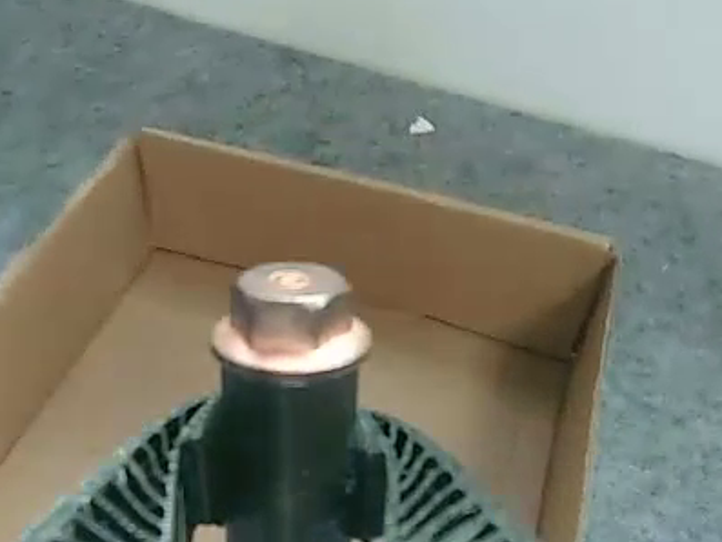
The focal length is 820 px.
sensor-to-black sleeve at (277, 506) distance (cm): 11.0
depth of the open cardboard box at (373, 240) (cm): 25.5
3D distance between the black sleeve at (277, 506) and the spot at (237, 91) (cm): 27.9
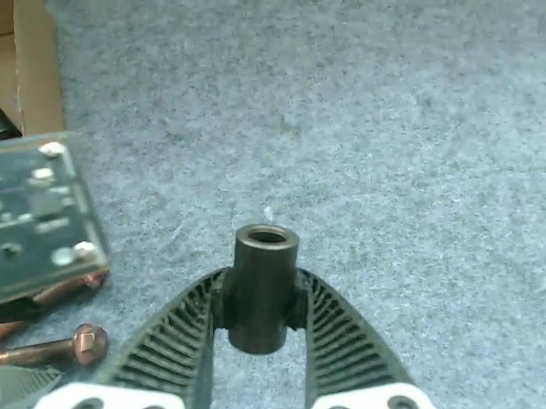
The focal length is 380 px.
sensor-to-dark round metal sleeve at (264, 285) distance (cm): 10.4
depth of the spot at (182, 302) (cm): 10.2
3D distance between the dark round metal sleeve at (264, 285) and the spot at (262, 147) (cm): 15.1
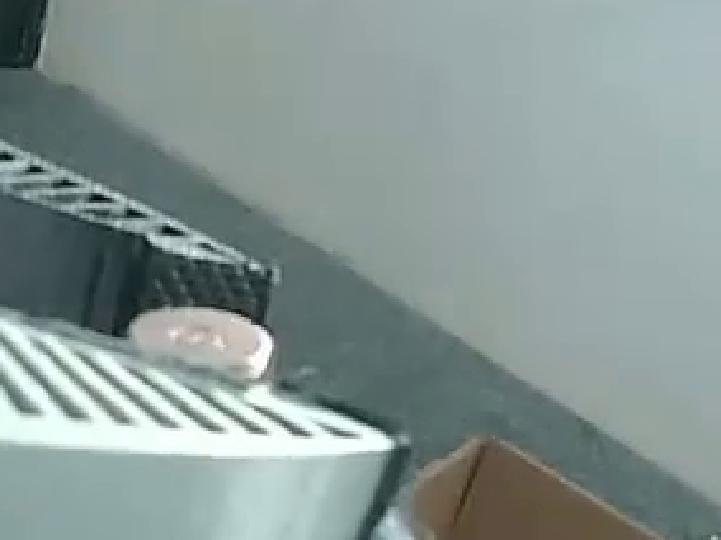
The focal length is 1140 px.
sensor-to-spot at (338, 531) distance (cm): 10.2
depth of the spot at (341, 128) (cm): 62.8
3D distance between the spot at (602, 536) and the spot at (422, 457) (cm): 10.8
